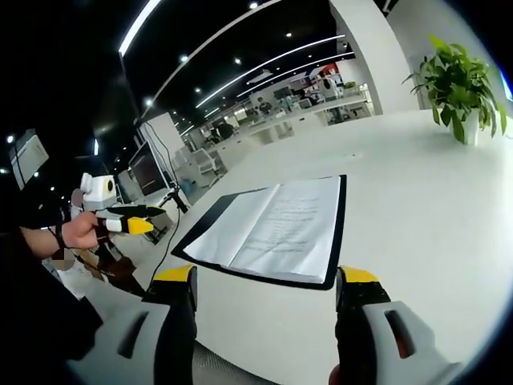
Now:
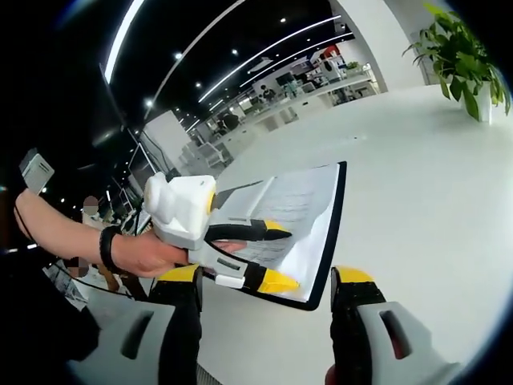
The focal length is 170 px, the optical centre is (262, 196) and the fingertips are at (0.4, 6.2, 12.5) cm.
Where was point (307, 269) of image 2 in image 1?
[315, 265]
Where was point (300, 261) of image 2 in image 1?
[309, 257]
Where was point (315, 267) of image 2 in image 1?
[323, 264]
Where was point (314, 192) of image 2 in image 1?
[320, 198]
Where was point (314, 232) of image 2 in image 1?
[321, 232]
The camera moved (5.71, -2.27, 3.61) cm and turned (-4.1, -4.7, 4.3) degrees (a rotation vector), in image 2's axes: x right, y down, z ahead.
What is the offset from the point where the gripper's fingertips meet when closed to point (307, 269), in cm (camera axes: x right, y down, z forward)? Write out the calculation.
Same point in image 1: (315, 265)
Lens distortion: too large to triangulate
Depth by eye ≈ 19.8 cm
Right of the camera ≈ 5.7 cm
Down from the camera ≈ 9.3 cm
From the fingertips = (right, down, depth) - fingertips = (5.7, 9.3, 19.8) - (0.4, 6.2, 12.5) = (5.3, 3.1, 7.3) cm
Is that point where the fingertips would close? no
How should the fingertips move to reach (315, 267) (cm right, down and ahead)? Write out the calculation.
Same point in image 1: (323, 264)
Lens distortion: too large to triangulate
Depth by eye ≈ 19.6 cm
Right of the camera ≈ 6.7 cm
Down from the camera ≈ 9.1 cm
From the fingertips = (right, down, depth) - fingertips = (6.7, 9.1, 19.6) - (0.4, 6.2, 12.5) = (6.3, 2.9, 7.1) cm
Is that point where the fingertips would close? no
